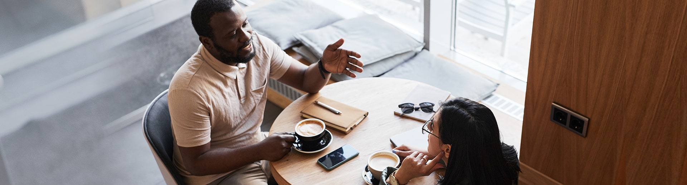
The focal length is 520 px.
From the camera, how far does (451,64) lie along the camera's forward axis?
10.0ft

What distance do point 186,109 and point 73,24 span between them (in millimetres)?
1306

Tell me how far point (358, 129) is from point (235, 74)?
53 centimetres

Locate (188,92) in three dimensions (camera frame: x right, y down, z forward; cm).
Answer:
(-55, 0, 186)

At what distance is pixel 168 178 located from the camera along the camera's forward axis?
2.01 m

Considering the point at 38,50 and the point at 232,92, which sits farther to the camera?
the point at 38,50

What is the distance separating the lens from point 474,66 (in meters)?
3.20

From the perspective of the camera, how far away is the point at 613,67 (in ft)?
4.44

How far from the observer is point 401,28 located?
358 cm

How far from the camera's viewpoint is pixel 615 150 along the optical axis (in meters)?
1.47

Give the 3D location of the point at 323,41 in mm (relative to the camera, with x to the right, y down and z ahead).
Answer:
(-123, -312, 3168)

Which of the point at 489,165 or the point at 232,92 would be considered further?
the point at 232,92

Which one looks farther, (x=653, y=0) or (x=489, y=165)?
(x=489, y=165)

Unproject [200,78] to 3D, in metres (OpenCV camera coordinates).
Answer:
(-0.52, -0.05, 1.91)

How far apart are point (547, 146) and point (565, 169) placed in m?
0.09

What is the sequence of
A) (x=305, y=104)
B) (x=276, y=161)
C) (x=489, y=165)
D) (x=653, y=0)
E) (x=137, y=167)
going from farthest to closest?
(x=137, y=167) > (x=305, y=104) > (x=276, y=161) > (x=489, y=165) > (x=653, y=0)

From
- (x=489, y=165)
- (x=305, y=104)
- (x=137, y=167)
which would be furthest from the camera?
(x=137, y=167)

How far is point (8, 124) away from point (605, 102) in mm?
2626

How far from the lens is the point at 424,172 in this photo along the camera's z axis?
158 centimetres

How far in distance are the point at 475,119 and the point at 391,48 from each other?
5.72 feet

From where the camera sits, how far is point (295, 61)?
2.38 m

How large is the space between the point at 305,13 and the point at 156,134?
5.95ft

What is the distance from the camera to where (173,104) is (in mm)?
1858
